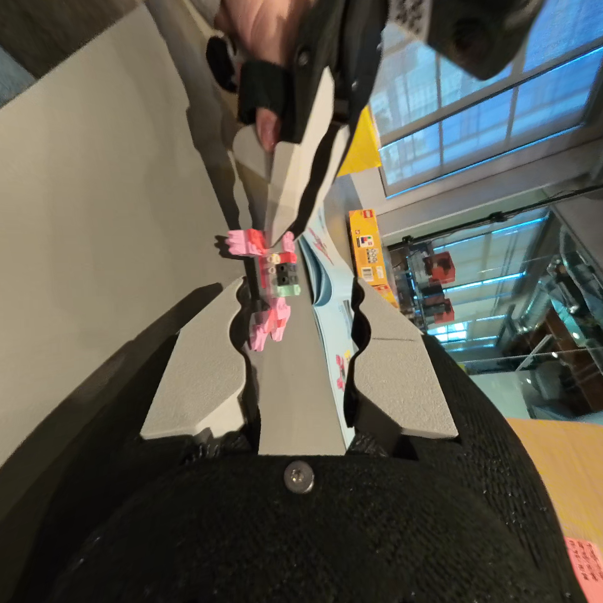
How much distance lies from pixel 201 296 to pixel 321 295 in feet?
0.541

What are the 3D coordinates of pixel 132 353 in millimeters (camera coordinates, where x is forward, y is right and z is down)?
(107, -71, 22)

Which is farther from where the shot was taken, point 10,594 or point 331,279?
point 331,279

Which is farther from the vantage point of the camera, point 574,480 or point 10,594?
point 574,480

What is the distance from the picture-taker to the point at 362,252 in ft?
1.813

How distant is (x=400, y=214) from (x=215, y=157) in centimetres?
380.4

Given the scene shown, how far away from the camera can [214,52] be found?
17.8cm

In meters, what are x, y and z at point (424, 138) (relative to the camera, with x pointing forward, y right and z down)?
(2.899, 1.413, -1.866)

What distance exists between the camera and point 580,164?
2.711m

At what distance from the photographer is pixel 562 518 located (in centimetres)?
36.2

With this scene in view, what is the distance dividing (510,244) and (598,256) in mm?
2067

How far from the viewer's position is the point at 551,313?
4418mm

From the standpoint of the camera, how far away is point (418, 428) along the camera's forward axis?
0.062 metres

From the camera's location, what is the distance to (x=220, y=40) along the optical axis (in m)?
0.175

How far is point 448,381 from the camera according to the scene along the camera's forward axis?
0.074m

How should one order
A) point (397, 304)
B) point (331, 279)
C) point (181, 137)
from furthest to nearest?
point (397, 304) → point (331, 279) → point (181, 137)

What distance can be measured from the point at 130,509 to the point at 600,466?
2.092 feet

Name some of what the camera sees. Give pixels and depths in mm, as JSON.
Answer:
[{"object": "model", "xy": [277, 280], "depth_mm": 176}, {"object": "yellow lego box", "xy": [369, 248], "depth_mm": 554}]
